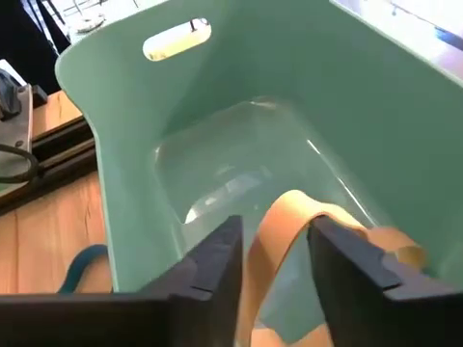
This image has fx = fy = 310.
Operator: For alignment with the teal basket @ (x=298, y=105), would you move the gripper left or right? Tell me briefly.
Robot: Looks like right.
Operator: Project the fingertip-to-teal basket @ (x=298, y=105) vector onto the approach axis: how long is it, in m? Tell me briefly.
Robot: About 0.196 m along the axis.
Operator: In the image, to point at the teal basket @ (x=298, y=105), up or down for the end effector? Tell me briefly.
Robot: In the picture, up.
